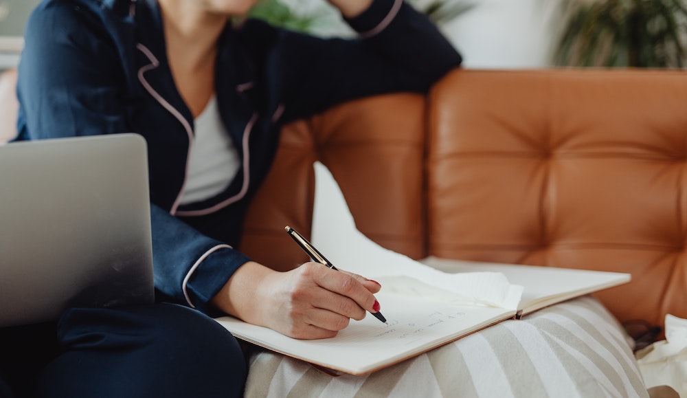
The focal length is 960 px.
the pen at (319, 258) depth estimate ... 86 cm
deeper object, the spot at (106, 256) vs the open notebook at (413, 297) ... the open notebook at (413, 297)
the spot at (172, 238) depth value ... 95 cm
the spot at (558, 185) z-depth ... 117 cm
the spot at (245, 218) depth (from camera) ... 123 cm
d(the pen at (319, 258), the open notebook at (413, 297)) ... 14 cm
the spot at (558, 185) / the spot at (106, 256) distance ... 59 cm
